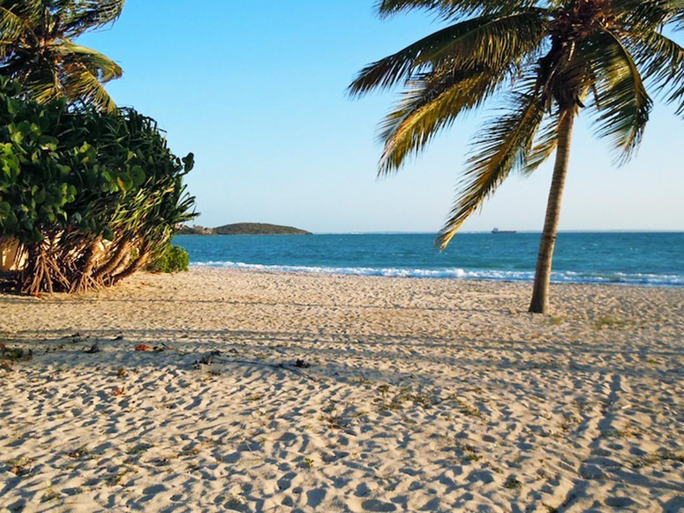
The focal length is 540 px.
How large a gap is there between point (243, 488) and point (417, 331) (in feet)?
20.2

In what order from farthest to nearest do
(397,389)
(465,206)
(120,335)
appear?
(465,206)
(120,335)
(397,389)

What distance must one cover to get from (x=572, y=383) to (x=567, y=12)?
20.5ft

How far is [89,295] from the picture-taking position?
12.4 m

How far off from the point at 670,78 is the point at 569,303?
6.58 m

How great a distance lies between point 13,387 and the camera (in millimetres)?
5648

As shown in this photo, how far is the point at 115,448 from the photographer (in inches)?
167

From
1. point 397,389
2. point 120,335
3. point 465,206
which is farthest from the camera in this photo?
point 465,206

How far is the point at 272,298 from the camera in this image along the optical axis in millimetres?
13824

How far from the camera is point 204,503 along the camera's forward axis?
344 centimetres

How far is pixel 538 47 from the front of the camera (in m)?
9.78

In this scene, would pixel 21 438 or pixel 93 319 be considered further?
pixel 93 319

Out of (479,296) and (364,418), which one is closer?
(364,418)

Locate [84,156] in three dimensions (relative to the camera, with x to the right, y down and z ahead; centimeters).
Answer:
(-261, -101, 545)

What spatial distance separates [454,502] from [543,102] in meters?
8.10

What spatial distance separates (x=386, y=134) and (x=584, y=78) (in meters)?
3.48

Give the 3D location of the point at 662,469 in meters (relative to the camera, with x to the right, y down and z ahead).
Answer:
(2.39, 1.59, 4.12)

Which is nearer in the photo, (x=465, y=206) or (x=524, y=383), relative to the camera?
(x=524, y=383)

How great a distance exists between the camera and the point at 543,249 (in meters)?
10.9

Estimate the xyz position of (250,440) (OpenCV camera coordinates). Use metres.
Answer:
(-0.76, 1.52, 4.48)

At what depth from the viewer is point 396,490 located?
146 inches

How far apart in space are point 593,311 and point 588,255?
41.2 metres

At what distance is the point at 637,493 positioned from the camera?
3.72m
